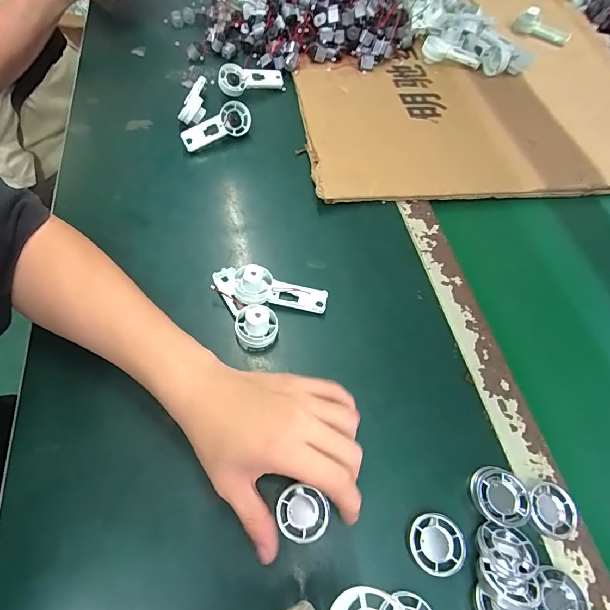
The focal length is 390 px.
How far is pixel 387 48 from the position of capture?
0.628m

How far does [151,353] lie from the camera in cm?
28.9

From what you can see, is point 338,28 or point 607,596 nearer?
point 607,596

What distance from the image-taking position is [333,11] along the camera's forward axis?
23.34 inches

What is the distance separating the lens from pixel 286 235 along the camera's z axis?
0.451 metres

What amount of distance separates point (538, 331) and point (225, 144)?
18.95 inches

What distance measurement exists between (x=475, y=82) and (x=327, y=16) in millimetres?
246

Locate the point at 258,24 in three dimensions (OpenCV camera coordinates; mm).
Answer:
(-76, -445, 639)

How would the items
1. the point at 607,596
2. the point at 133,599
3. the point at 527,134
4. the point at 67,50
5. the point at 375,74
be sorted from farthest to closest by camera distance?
1. the point at 67,50
2. the point at 375,74
3. the point at 527,134
4. the point at 607,596
5. the point at 133,599

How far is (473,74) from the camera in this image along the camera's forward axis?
639mm

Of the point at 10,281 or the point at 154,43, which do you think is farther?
the point at 154,43

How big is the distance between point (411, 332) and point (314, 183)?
221 millimetres

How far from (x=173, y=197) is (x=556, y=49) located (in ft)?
2.273

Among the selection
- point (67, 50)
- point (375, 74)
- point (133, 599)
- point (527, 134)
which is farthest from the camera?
point (67, 50)

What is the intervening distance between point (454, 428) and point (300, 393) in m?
0.146

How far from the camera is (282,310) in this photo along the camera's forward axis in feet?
1.256

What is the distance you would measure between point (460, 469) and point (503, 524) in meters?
0.048

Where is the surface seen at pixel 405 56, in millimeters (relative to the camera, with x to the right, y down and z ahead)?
(161, -399, 655)

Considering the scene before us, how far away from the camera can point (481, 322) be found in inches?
15.88

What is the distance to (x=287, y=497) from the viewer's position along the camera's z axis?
281 mm

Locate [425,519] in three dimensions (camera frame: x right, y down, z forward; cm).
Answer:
(8.9, 16.0, 28.6)

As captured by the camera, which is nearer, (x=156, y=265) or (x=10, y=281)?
(x=10, y=281)

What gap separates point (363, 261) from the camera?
42.2 cm
